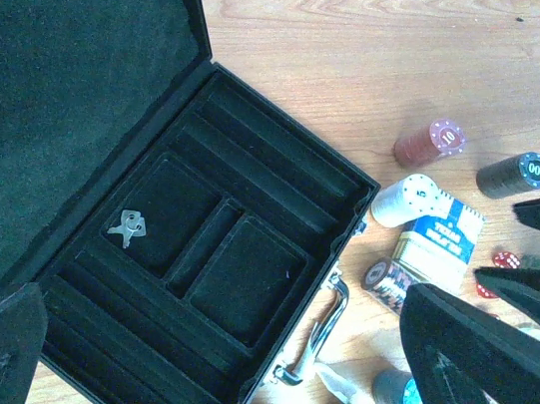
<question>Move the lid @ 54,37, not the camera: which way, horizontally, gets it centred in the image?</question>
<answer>right</answer>
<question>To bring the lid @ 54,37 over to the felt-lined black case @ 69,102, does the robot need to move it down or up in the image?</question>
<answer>down</answer>
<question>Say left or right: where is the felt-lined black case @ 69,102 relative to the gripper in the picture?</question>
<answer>left</answer>
